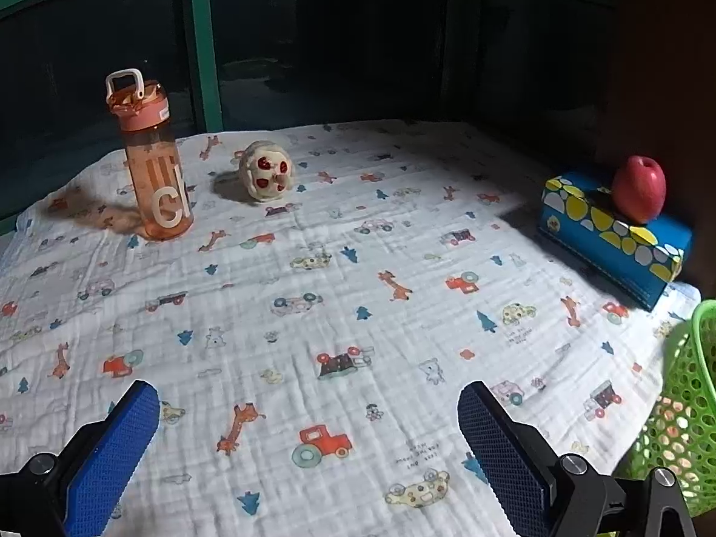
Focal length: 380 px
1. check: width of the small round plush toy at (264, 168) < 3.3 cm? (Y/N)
N
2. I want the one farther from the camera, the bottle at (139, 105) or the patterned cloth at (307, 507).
the bottle
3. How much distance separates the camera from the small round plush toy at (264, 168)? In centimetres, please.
about 51.4 cm
